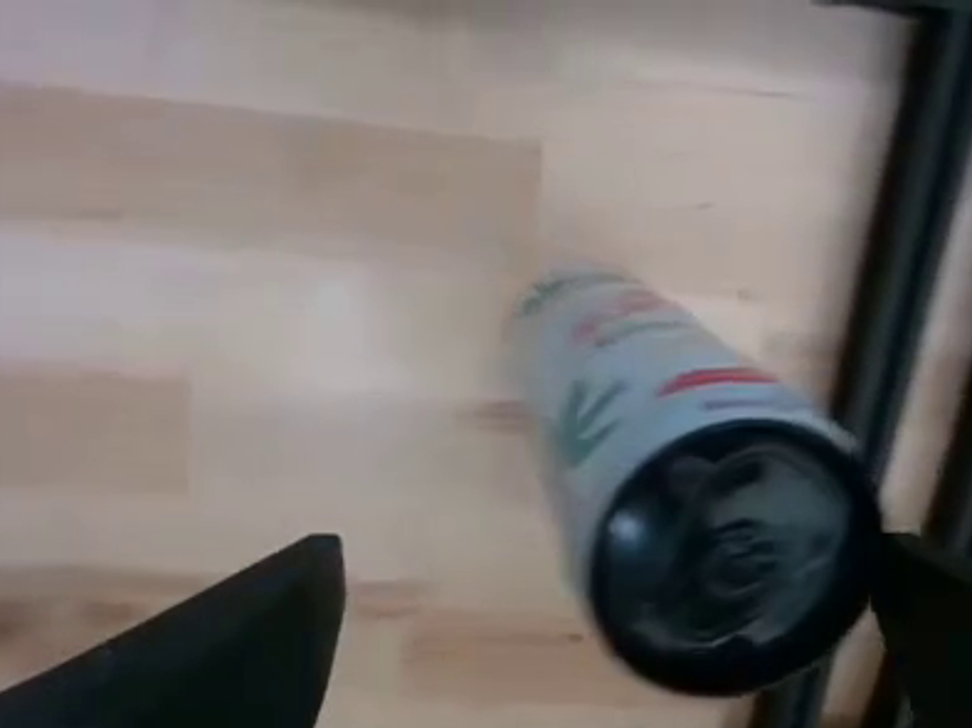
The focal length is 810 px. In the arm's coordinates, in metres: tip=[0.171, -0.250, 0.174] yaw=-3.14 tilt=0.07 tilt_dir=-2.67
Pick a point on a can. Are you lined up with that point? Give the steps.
Can: at (706, 477)
Spot straight below the gripper: (596, 474)
Offset right in the picture ~ 0.018 m
Offset up in the picture ~ 0.003 m
Picture right, in the arm's axes = (cos(yaw), sin(yaw)) = (cos(-3.14), sin(-3.14)) = (-1.000, -0.002)
Picture up, in the arm's axes = (-sin(yaw), cos(yaw)) = (0.002, -1.000)
Move = offset right * picture right + offset up * picture up = 0.018 * (-1.000, -0.002) + 0.003 * (0.002, -1.000) = (-0.018, -0.003) m
New position = tip + move = (0.171, -0.250) + (-0.018, -0.003) = (0.153, -0.253) m
Length of the move = sqrt((-0.018)**2 + (-0.003)**2) = 0.018 m
Lined up (within 0.02 m)? 0.018 < 0.02, so yes
